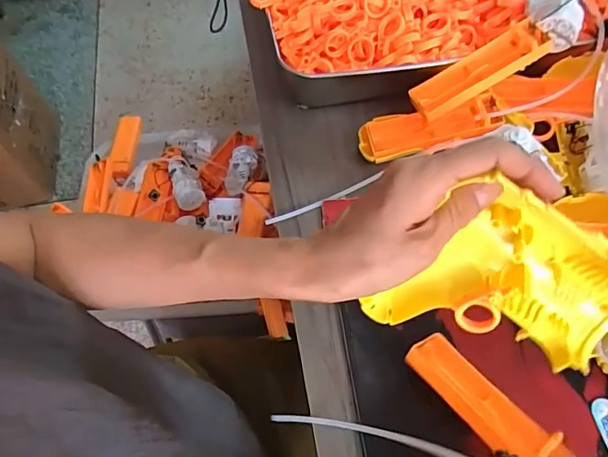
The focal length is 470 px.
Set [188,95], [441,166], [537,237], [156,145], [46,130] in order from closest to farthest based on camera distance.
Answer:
1. [441,166]
2. [537,237]
3. [156,145]
4. [46,130]
5. [188,95]

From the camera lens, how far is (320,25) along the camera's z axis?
439 millimetres

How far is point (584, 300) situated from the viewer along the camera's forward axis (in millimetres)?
279

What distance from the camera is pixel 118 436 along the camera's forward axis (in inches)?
10.82

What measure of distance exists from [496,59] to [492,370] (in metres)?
0.250

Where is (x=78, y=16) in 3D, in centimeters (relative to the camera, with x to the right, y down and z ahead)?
(-72.8, -67.9, 153.1)

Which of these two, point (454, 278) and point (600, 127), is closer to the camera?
point (454, 278)

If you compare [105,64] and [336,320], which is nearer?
[336,320]

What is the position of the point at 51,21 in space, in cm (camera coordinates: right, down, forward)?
(-81.5, -66.2, 152.1)

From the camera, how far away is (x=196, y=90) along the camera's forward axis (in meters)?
1.423

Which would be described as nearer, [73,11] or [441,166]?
[441,166]

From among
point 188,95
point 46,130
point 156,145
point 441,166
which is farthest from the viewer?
point 188,95

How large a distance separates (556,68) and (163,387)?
424mm

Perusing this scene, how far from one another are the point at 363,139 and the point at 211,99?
1.090 meters

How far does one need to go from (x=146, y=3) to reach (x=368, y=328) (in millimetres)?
1588

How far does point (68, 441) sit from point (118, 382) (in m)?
0.060

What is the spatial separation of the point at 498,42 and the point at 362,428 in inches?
12.91

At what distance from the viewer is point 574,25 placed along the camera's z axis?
39.7 centimetres

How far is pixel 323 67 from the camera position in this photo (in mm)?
425

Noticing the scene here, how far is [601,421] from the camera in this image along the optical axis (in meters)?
0.321

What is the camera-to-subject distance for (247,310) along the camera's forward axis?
580mm

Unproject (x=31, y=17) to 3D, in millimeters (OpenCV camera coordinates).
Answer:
(-873, -671, 1511)

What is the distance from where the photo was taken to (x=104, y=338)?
30.8cm
